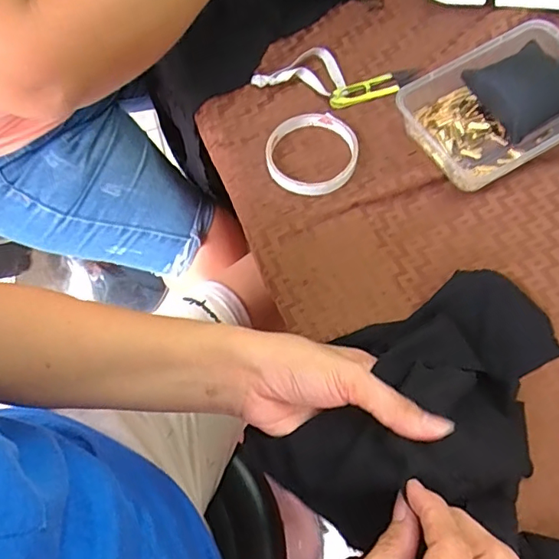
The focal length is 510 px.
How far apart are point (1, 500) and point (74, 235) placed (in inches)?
19.16

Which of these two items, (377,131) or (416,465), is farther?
(377,131)

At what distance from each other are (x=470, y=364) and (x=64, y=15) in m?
0.390

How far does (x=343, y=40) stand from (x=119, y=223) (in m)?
0.356

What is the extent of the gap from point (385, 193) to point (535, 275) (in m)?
0.145

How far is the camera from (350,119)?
1.619 feet

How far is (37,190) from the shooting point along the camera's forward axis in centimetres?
63.9

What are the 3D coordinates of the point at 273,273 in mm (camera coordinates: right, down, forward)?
(-5, -5, 433)

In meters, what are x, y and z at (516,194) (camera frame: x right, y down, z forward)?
(0.217, -0.078, 0.462)

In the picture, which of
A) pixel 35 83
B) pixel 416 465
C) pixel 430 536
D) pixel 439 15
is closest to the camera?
pixel 430 536

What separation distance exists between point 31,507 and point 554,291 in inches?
16.04

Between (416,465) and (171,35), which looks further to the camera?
(171,35)

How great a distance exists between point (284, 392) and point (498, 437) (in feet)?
0.479

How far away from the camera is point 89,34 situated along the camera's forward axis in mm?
388

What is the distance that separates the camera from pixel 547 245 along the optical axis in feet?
1.455

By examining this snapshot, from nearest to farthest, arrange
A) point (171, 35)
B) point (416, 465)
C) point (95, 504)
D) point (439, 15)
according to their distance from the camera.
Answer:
point (416, 465), point (95, 504), point (171, 35), point (439, 15)

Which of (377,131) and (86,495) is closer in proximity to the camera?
(86,495)

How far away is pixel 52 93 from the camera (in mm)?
399

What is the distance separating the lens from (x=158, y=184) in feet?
2.252

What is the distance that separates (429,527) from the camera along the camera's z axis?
0.814 feet

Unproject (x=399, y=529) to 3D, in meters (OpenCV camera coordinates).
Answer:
(0.064, 0.134, 0.272)

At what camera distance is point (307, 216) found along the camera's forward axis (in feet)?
1.462

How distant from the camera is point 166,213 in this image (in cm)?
67.9
